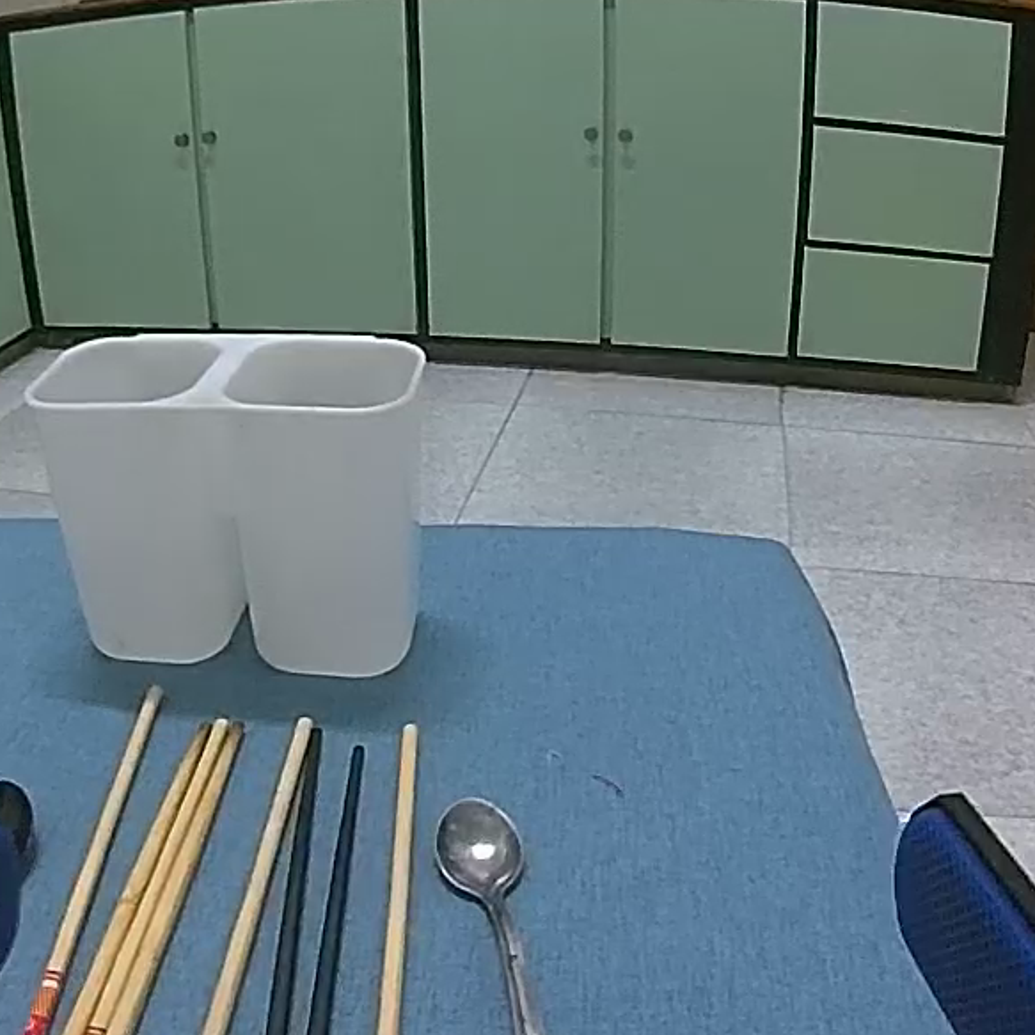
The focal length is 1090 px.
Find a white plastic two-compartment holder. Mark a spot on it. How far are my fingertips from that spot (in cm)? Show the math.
Where the fingertips would meet: pixel (466, 794), depth ~ 12.9 cm
White plastic two-compartment holder: pixel (224, 476), depth ~ 40.3 cm
Ahead = object depth - fingertip depth = 40.3 - 12.9 = 27.4 cm
Right of the fingertips ~ -8.8 cm
Down from the fingertips ~ -4.3 cm
Straight-line distance = sqrt(ahead**2 + right**2 + down**2) = sqrt(27.4**2 + (-8.8)**2 + (-4.3)**2) = 29.1 cm
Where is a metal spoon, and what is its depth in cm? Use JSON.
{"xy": [480, 853], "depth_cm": 34.1}
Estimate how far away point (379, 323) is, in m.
2.23
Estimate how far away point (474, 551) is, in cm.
53.4
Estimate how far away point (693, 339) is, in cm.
209.1
